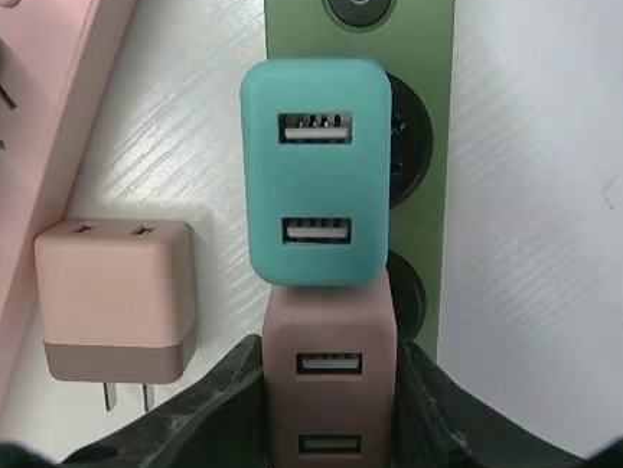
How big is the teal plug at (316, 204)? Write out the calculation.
Physical size ≈ 3.9 cm
Opposite edges: (316, 58), (316, 285)
Apparent size = 285 - 58 = 227 px
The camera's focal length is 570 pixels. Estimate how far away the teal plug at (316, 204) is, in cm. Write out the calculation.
Distance = focal length * physical size / apparent size = 570 * 3.9 / 227 = 9.8 cm
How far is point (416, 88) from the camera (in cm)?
13.8
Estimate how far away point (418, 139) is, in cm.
14.2
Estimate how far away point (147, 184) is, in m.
0.17
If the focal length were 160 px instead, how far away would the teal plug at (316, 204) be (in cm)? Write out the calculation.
Distance = focal length * physical size / apparent size = 160 * 3.9 / 227 = 2.7 cm
